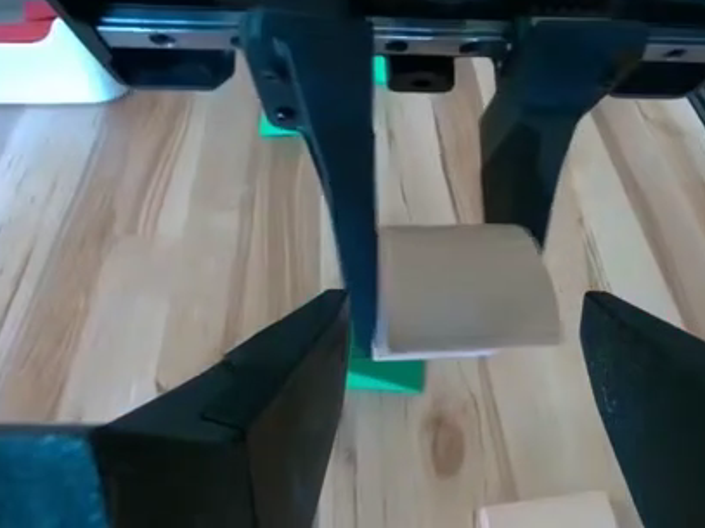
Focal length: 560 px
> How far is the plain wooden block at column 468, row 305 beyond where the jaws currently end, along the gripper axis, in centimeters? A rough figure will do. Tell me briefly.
1cm.
